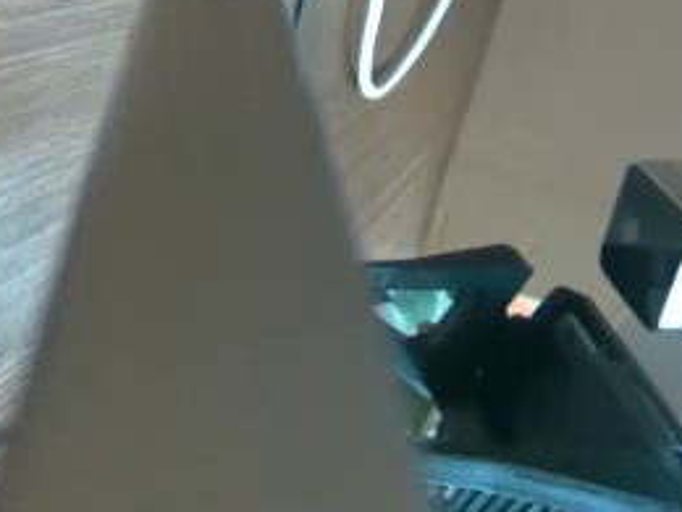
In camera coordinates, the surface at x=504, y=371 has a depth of 32 centimetres.
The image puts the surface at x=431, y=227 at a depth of 96 centimetres.
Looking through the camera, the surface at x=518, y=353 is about 32 centimetres away.
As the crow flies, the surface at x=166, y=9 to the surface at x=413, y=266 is 22 centimetres.
